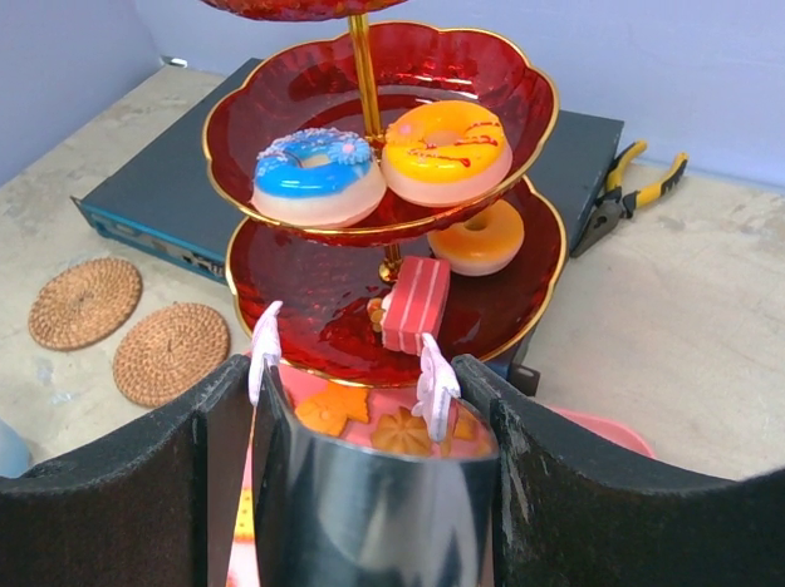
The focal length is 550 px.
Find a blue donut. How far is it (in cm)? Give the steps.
Location: (314, 176)
Edges: (254, 178), (383, 178)
Size in pixels = 383 - 254 = 129 px
True size: about 6.6 cm
Depth = focal length * true size / size in pixels = 550 * 6.6 / 129 = 28.1 cm
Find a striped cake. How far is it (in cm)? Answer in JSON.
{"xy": [415, 301], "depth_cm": 36.1}
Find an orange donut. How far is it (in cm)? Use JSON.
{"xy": [443, 144], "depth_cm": 27.6}
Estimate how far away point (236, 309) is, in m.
0.37
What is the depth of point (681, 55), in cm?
46.9
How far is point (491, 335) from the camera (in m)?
0.35
